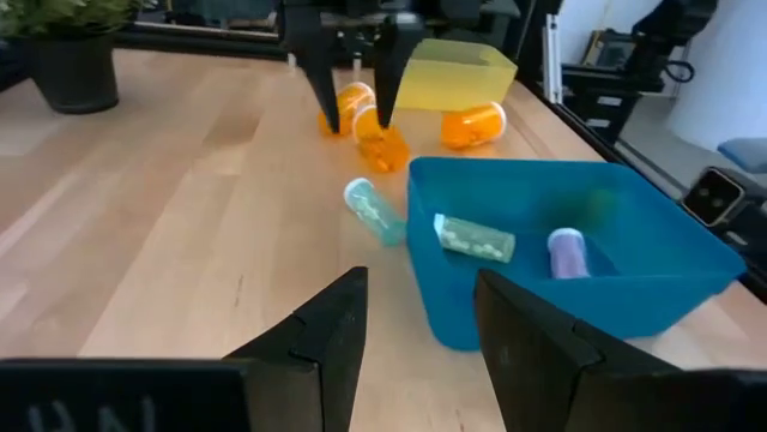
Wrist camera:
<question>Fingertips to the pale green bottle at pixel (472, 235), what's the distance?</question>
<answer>19.5 cm</answer>
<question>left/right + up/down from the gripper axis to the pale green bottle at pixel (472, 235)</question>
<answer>right by 5.5 cm, down by 5.7 cm</answer>
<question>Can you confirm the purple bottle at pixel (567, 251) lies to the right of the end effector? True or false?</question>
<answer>true</answer>
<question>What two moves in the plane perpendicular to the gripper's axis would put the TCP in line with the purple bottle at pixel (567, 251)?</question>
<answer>right by 12.2 cm, down by 6.3 cm</answer>
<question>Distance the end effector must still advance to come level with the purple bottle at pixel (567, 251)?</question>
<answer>16.4 cm</answer>
